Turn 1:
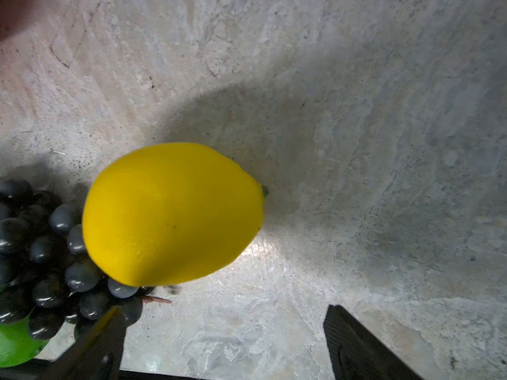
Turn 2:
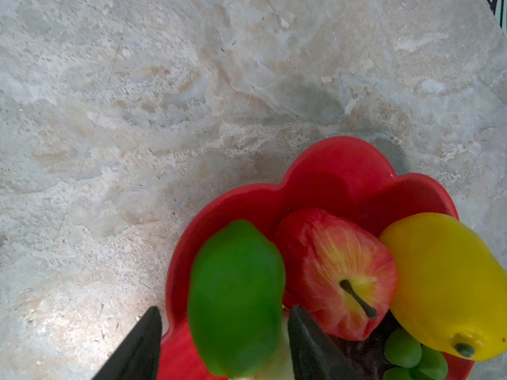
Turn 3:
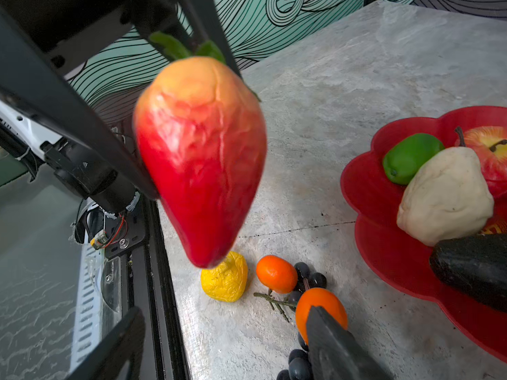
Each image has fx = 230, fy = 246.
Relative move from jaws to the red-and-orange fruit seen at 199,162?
0.7 cm left; 6.2 cm up; 0.6 cm forward

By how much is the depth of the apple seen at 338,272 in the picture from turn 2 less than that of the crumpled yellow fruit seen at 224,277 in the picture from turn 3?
12.5 cm

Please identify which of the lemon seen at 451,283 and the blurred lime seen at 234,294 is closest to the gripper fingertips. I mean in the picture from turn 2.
the blurred lime

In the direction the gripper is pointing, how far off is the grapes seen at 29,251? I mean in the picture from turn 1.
4.6 cm

